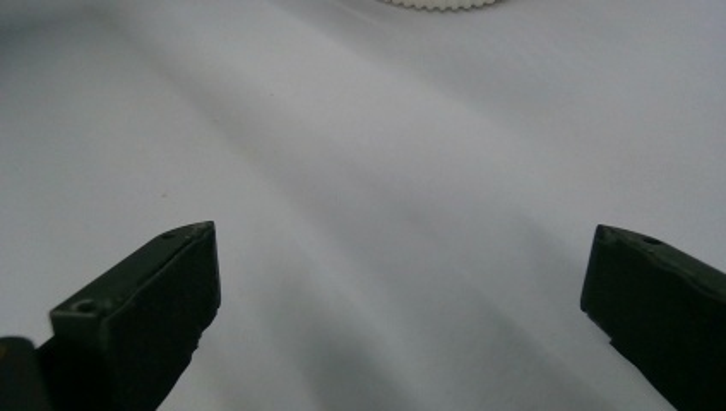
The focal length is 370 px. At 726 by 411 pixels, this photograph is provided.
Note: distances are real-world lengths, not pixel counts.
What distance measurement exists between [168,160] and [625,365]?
0.191 meters

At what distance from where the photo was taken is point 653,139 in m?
0.150

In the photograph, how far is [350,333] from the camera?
0.120m

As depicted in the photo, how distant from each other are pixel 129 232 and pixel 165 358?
105 millimetres

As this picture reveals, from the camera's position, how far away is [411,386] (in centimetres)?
10.9

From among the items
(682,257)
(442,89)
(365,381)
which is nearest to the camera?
(682,257)

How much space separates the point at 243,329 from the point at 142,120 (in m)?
0.131

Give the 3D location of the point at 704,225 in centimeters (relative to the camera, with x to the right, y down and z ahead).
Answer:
(11.8, 0.7, 12.8)

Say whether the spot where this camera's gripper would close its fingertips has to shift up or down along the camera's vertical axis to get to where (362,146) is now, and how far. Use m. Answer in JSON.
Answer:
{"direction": "up", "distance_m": 0.033}

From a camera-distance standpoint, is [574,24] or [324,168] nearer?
[324,168]

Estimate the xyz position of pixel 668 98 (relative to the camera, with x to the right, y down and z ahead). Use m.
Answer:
(0.135, -0.047, 0.162)

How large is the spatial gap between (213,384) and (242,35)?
7.75 inches

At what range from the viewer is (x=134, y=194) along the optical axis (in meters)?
0.163

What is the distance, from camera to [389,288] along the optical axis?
0.127 meters

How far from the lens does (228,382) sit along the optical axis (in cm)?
11.5

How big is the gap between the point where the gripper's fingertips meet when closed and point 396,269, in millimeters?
24

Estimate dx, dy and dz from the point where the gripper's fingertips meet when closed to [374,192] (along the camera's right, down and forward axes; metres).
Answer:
(-0.004, -0.012, 0.037)

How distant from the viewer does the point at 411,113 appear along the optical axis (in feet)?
0.568

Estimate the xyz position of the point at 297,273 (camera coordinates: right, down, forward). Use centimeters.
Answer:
(-2.3, 2.4, 13.3)

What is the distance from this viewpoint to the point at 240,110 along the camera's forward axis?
187mm

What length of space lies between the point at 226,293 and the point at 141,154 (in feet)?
0.299

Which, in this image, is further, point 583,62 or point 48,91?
point 48,91

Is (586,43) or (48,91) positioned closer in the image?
(586,43)

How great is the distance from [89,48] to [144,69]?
5.5 centimetres

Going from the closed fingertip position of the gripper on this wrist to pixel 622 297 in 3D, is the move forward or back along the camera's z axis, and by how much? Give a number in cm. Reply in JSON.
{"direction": "back", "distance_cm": 3.4}

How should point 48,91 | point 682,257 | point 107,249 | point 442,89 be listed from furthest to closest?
point 48,91 → point 442,89 → point 107,249 → point 682,257

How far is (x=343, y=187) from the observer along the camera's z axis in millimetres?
153
